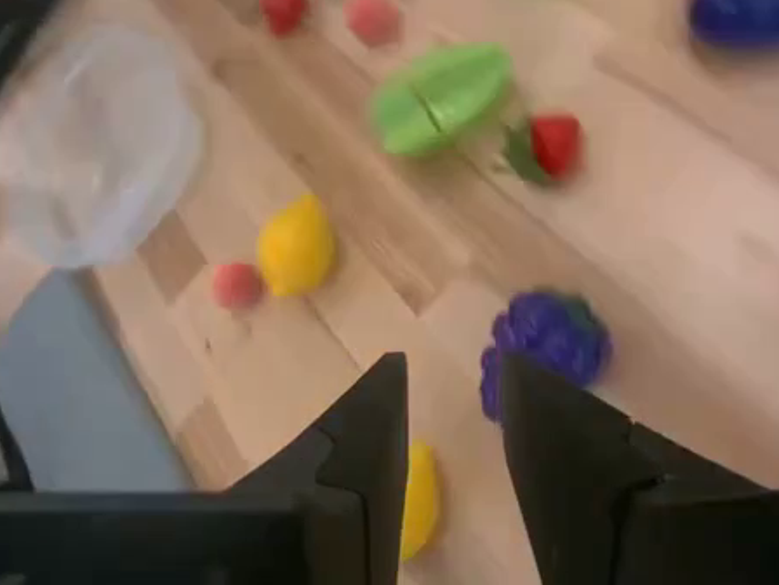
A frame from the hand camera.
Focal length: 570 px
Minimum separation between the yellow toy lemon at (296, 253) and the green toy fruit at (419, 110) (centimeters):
5.0 centimeters
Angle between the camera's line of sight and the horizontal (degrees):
58°
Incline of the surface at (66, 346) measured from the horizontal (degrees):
5°
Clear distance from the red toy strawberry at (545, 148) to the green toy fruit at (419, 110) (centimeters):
2.2 centimeters
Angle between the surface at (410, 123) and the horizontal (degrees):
16°
